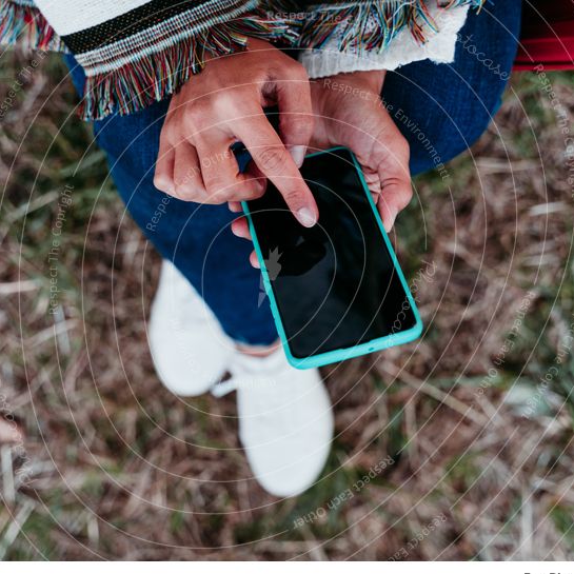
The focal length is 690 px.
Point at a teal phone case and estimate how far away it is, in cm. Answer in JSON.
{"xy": [356, 349], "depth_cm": 49.9}
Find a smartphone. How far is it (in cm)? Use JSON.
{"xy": [331, 268], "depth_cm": 51.1}
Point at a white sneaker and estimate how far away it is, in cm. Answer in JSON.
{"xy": [280, 420], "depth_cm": 69.7}
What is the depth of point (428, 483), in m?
0.704
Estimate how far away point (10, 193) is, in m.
0.692
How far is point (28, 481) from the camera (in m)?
0.690
